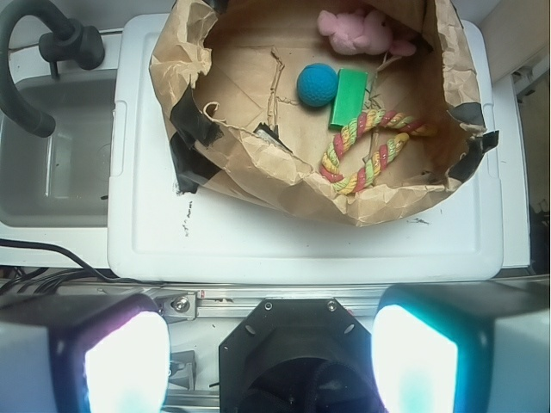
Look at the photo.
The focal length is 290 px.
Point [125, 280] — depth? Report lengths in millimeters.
305 millimeters or so.
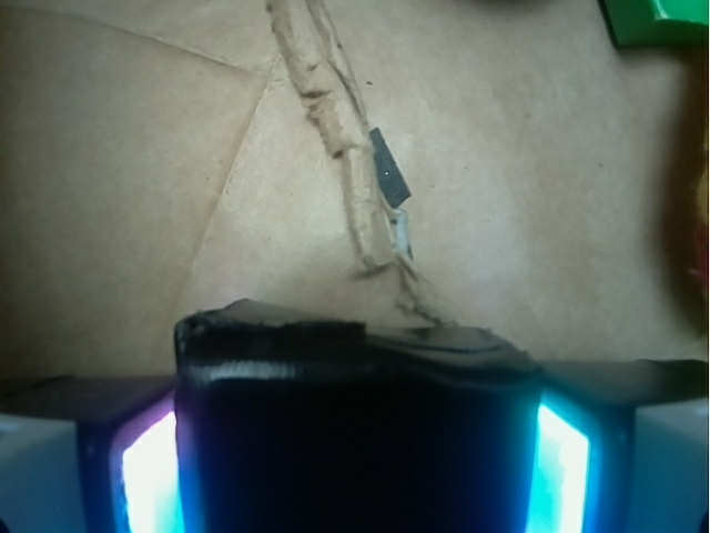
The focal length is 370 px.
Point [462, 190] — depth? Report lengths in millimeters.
74 millimeters or so.
